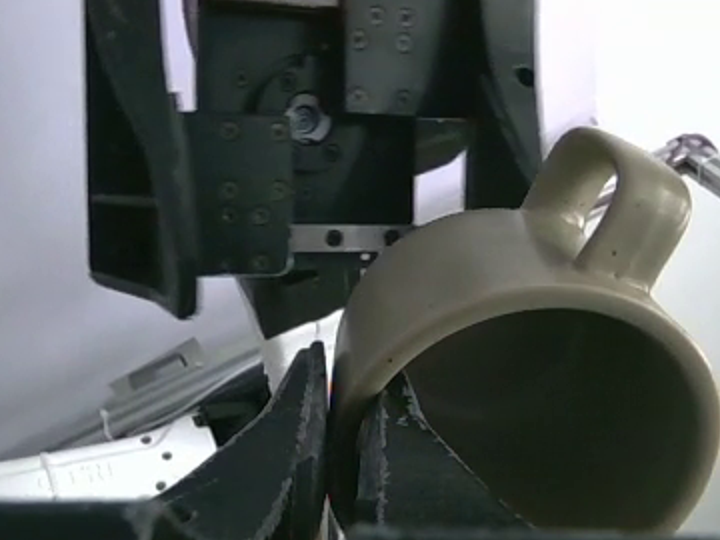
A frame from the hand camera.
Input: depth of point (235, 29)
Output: ~9.9 inches
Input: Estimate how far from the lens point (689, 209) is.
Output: ~4.6 inches
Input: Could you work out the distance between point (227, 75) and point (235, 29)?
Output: ~0.6 inches
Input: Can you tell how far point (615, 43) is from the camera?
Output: ~36.5 inches
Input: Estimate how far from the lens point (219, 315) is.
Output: ~33.5 inches
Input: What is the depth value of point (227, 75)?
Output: ~10.0 inches
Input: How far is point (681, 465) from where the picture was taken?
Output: ~5.4 inches
